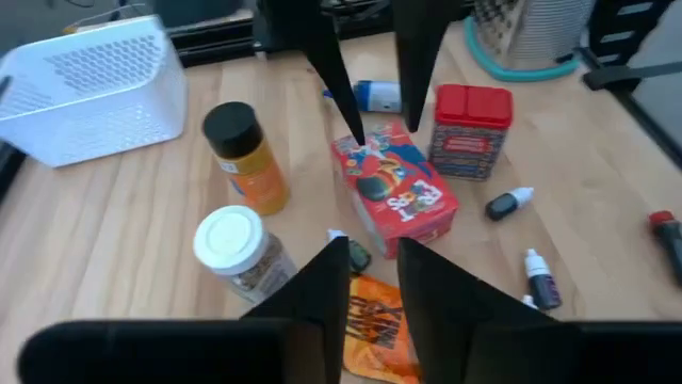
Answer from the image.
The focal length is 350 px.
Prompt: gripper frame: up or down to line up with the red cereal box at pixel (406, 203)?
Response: To aim directly at the red cereal box at pixel (406, 203), the end effector must shift, in its own frame, down.

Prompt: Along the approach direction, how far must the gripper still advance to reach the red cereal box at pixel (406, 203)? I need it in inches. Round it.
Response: The approach depth from the fingertips to the red cereal box at pixel (406, 203) is about 7in.

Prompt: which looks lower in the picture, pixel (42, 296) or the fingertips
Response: Pixel (42, 296) is lower in the picture.

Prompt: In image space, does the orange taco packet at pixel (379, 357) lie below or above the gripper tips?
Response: The orange taco packet at pixel (379, 357) appears below the gripper tips in the picture.

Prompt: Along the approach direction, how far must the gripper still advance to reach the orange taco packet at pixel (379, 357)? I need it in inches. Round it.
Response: The approach depth from the fingertips to the orange taco packet at pixel (379, 357) is about 4in.

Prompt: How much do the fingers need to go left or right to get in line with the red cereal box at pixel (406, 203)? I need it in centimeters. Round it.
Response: In the left-right direction, the red cereal box at pixel (406, 203) is displaced from the claw by 4cm right.

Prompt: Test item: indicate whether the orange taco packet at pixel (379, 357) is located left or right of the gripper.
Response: The side of the gripper that the orange taco packet at pixel (379, 357) is on is the right.

